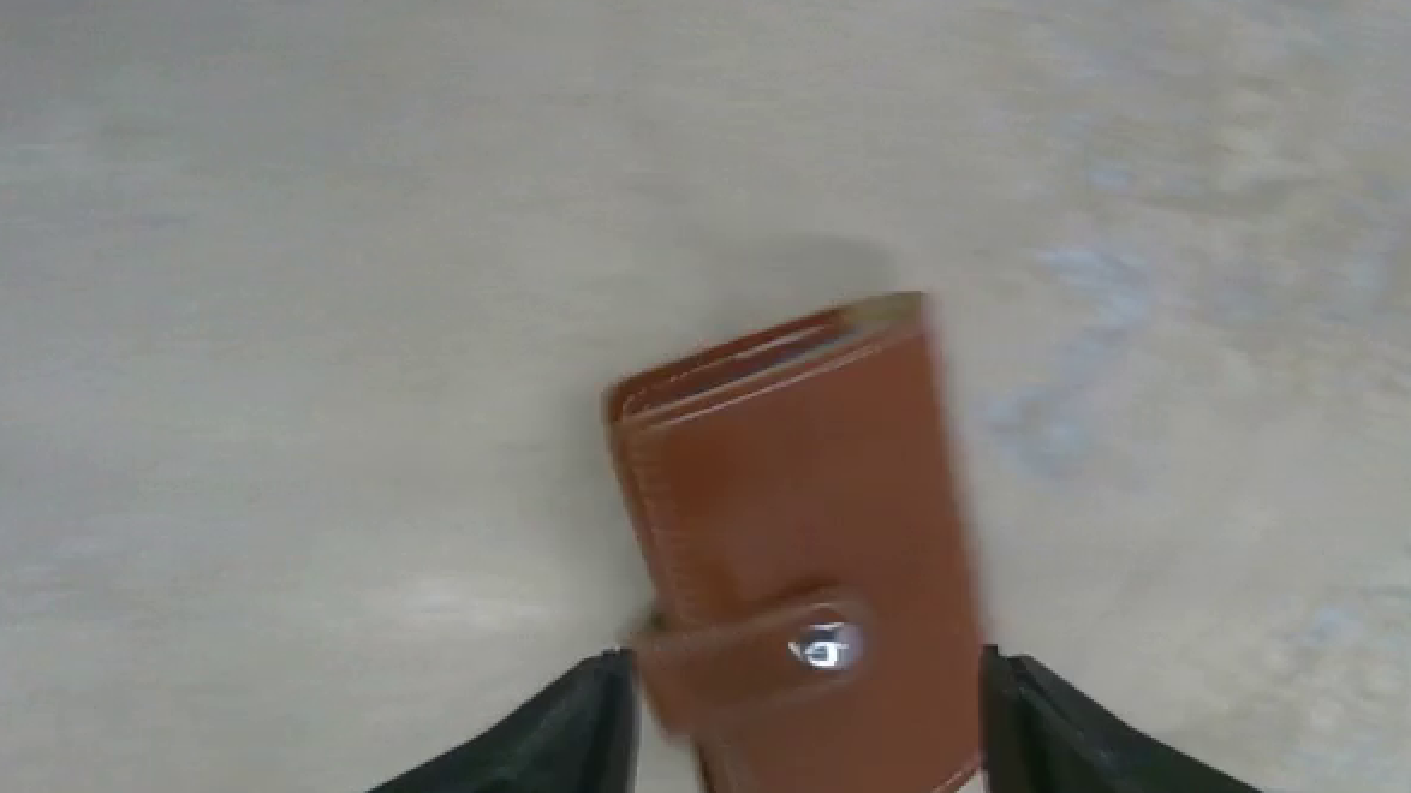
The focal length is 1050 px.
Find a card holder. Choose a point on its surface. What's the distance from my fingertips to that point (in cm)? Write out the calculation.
Where the fingertips would meet: at (811, 639), depth: about 14.8 cm
Card holder: at (808, 645), depth: about 21.6 cm
Ahead = object depth - fingertip depth = 21.6 - 14.8 = 6.8 cm
Right of the fingertips: about -0.1 cm
Down from the fingertips: about 1.3 cm
Total distance = sqrt(ahead^2 + right^2 + down^2) = sqrt(6.8^2 + (-0.1)^2 + 1.3^2) = 6.9 cm
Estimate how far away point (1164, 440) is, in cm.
26.0
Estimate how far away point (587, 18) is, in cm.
19.4
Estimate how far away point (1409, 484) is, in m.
0.29
